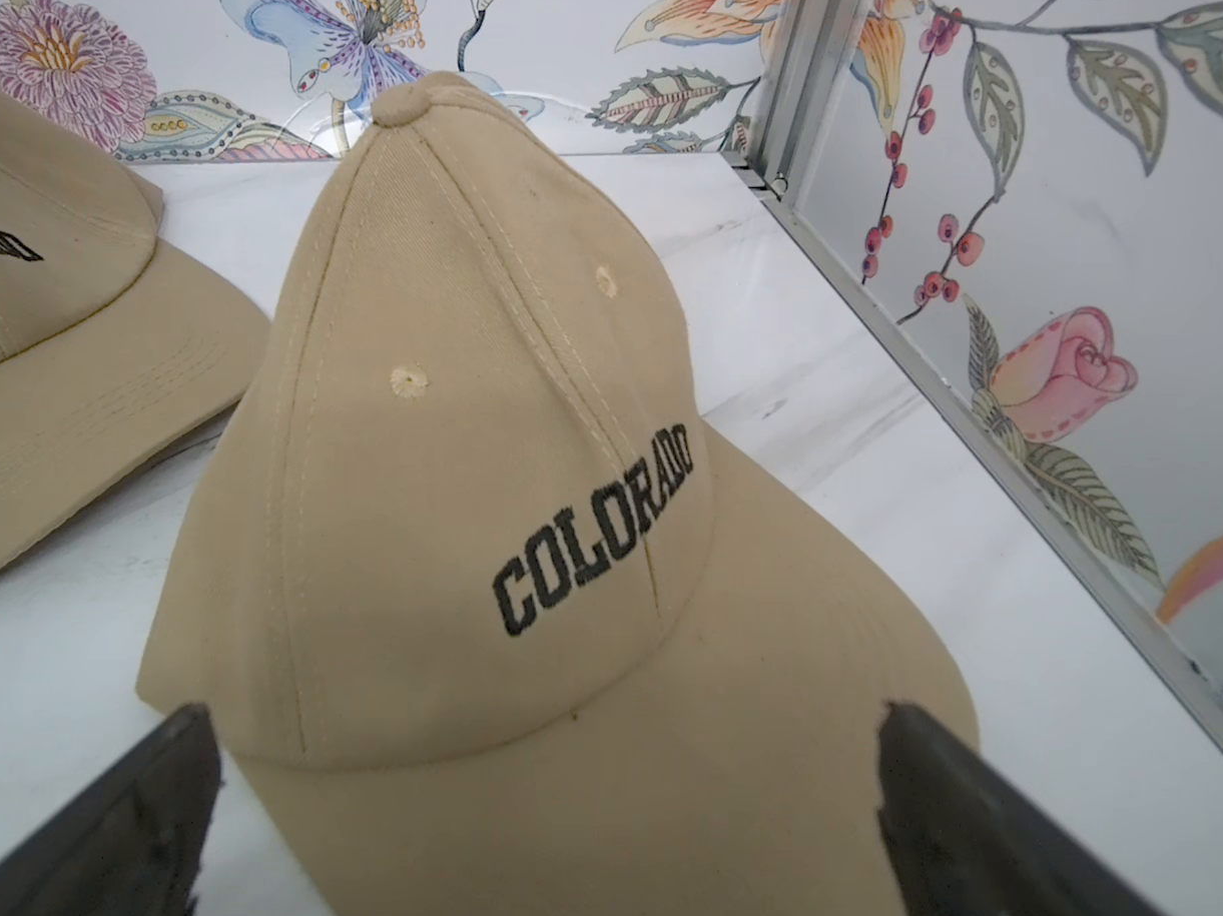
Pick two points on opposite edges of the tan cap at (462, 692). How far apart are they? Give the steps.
Real size ~ 17.3 cm
Opposite edges: (289, 843), (740, 453)
Size in pixels = sqrt((740 - 289)**2 + (843 - 453)**2) = 596 px
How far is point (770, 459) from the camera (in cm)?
26.2
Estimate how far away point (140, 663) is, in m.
0.179
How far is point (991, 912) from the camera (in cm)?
7.9
